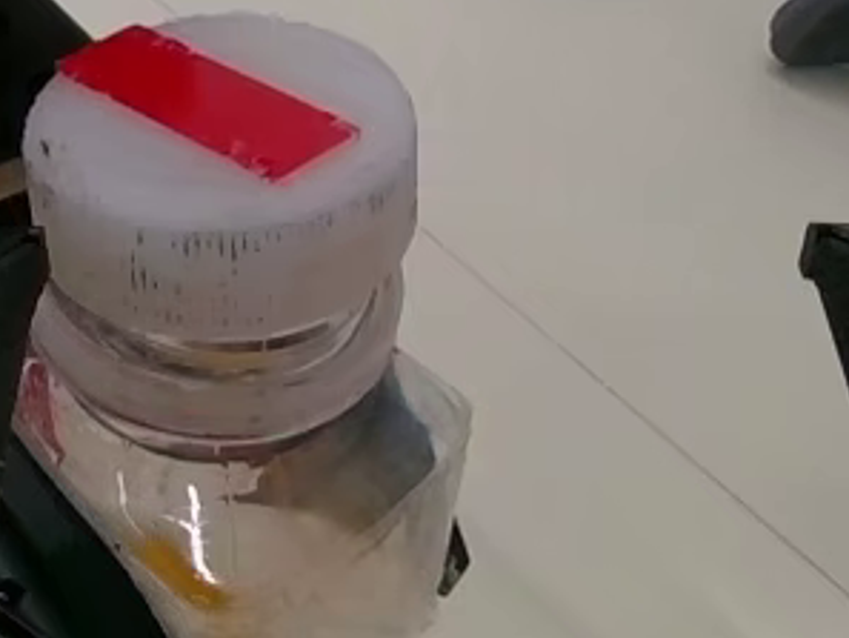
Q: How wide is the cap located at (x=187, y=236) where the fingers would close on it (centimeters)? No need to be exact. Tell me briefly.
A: 4 centimeters or so.
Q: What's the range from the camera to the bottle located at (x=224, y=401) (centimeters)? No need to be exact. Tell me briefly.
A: Depth: 12 centimeters.
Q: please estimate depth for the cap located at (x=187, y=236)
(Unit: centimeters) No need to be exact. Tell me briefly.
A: The camera is 10 centimeters from the cap located at (x=187, y=236).
